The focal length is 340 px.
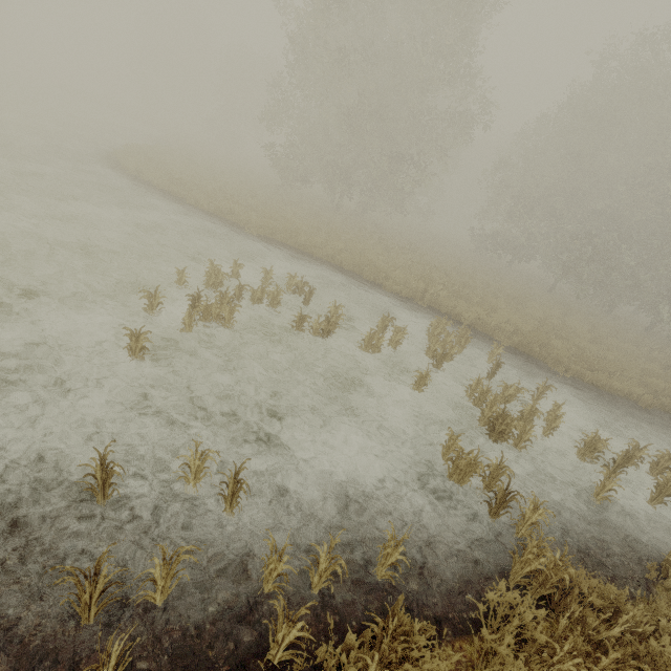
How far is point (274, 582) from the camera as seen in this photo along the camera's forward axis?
3.38m

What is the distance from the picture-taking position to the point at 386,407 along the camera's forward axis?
691 centimetres

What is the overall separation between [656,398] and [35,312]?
18.4 m

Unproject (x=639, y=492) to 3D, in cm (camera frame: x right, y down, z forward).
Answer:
(637, 329, 704)

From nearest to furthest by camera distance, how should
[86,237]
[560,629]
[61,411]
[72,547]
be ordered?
[72,547] < [560,629] < [61,411] < [86,237]

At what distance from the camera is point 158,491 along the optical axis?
3.88 m

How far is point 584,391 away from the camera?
433 inches

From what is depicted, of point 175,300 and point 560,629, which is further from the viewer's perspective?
point 175,300

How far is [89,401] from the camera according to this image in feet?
15.5

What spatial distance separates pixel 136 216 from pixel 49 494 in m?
11.2

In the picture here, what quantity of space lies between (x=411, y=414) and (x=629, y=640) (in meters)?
4.05

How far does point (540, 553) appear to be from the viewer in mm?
3896

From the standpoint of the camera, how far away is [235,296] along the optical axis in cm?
837

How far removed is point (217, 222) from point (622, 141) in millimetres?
28837

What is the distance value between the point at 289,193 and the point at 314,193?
726 centimetres

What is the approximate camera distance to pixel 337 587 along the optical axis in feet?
11.5

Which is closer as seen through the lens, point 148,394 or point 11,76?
point 148,394

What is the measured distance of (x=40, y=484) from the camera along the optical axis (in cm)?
355

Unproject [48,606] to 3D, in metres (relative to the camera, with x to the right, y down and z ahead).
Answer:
(-2.33, 2.21, 2.73)

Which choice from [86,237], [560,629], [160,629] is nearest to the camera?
[160,629]

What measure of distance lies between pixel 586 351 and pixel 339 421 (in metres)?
12.4

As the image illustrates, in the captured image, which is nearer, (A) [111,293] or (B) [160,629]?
(B) [160,629]

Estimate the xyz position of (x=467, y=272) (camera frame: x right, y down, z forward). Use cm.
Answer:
(802, -386, 2044)
